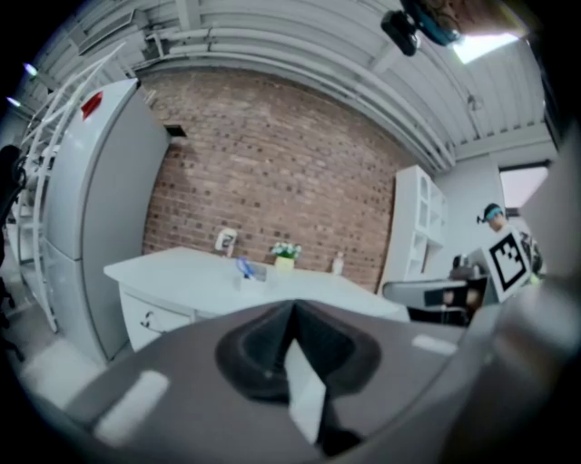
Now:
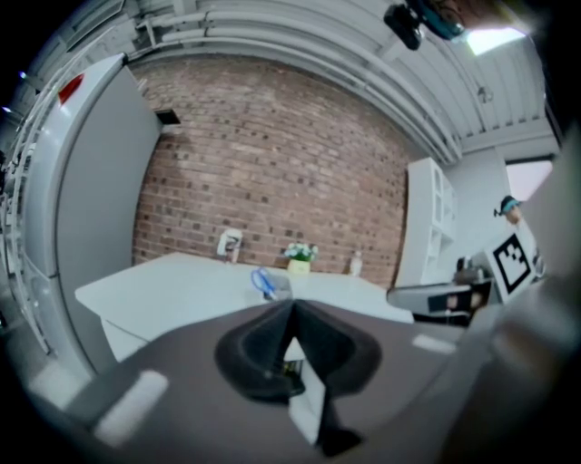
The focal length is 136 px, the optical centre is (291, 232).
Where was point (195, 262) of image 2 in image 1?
[197, 255]
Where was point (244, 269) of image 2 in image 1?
[237, 262]
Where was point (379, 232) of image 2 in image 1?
[363, 236]
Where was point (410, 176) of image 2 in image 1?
[397, 183]
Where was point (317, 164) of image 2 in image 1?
[304, 174]
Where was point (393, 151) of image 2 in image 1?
[382, 160]
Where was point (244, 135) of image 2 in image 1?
[241, 148]
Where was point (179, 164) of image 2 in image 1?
[185, 172]
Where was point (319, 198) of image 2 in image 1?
[305, 204]
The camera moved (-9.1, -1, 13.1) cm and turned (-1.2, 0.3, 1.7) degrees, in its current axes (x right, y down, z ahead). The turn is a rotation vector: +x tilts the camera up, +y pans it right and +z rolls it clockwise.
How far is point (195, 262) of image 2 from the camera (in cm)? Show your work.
Match in image 1: (197, 255)
Lens distortion: too large to triangulate
Depth ≈ 59.1 cm
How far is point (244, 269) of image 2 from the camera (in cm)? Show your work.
Match in image 1: (237, 262)
Lens distortion: small
Without the rotation = (237, 262) rotated by (1.2, -0.3, -1.7) degrees = (237, 261)
Shift in y = 261 − 269 = -8 px, too small to triangulate
Depth ≈ 67.2 cm
